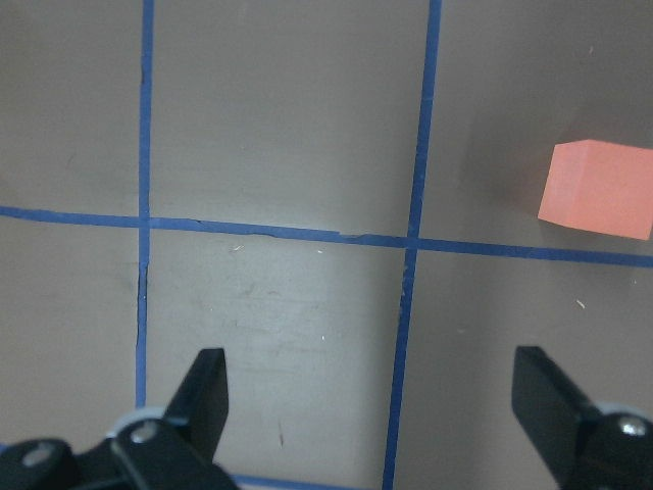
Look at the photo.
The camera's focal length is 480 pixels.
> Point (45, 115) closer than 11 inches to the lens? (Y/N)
N
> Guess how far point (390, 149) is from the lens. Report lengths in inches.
15.8 inches
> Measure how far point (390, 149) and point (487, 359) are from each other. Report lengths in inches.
8.0 inches
